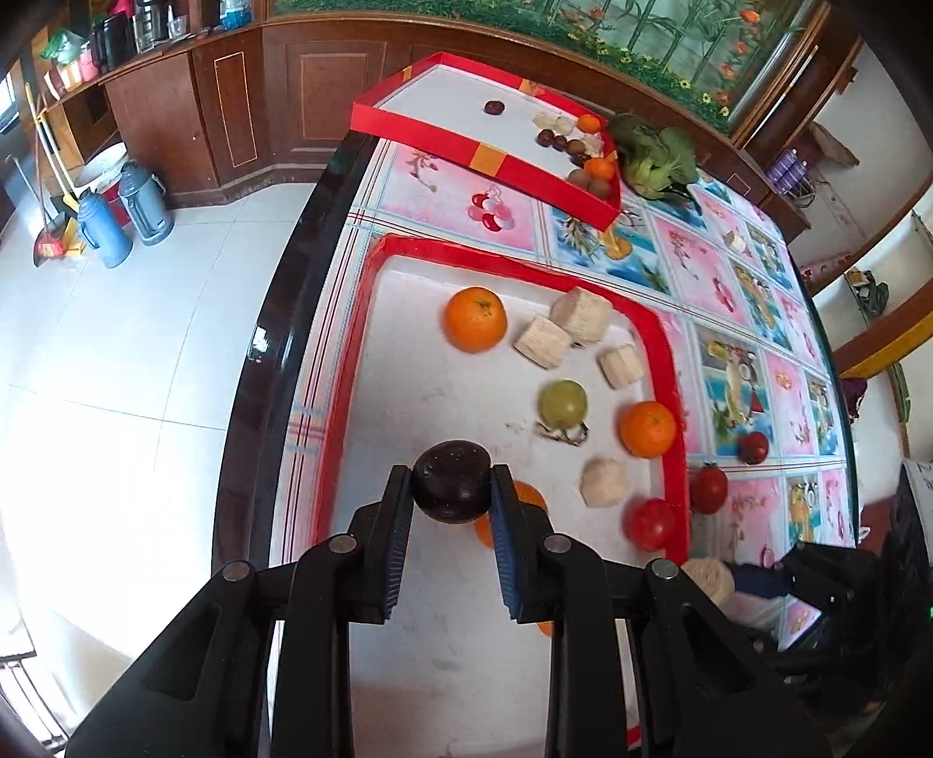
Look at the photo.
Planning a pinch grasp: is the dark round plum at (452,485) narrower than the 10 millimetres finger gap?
No
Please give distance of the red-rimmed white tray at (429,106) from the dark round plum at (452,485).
394 millimetres
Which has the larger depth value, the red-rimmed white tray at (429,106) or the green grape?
The red-rimmed white tray
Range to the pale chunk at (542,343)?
198 millimetres
